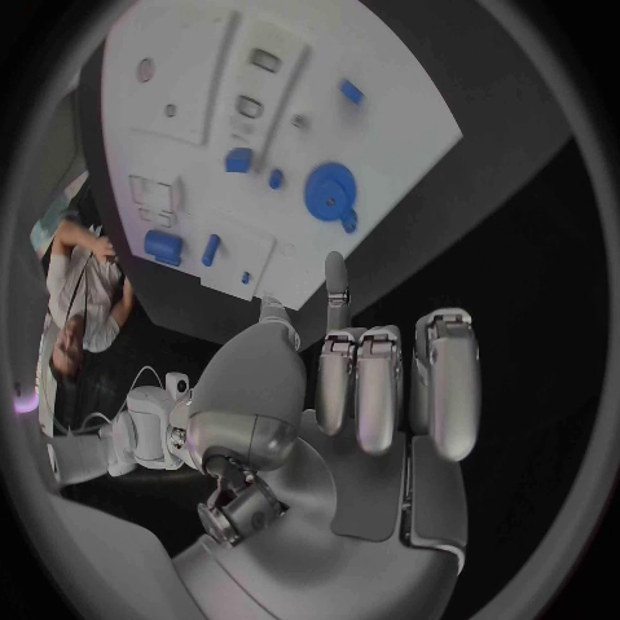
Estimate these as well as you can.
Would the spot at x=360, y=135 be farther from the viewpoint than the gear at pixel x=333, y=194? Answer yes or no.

No

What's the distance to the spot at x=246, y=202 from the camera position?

19 centimetres

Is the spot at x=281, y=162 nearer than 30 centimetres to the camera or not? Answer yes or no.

Yes

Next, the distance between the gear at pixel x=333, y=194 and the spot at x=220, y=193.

13 centimetres

